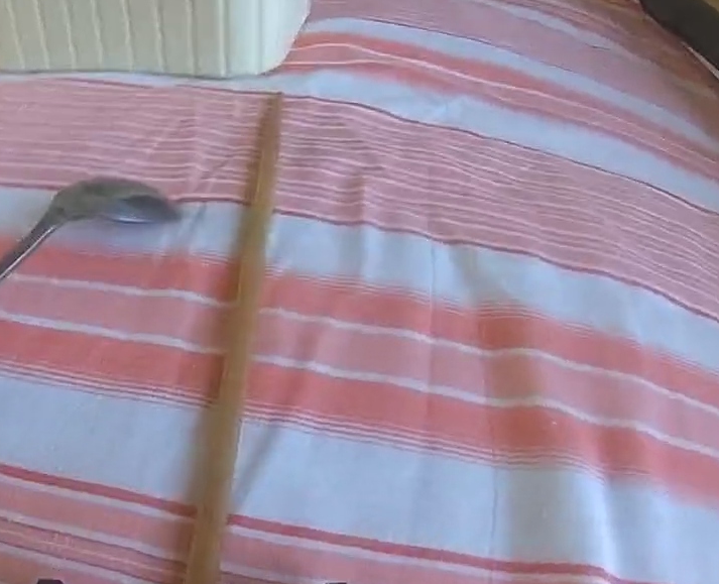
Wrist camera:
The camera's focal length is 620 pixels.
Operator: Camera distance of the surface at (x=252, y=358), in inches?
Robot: 6.3
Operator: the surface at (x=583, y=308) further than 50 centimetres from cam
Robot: No.
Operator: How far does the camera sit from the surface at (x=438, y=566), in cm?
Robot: 12.9
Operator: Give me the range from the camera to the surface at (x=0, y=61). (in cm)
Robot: 26.7
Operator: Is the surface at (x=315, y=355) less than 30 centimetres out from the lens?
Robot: Yes.
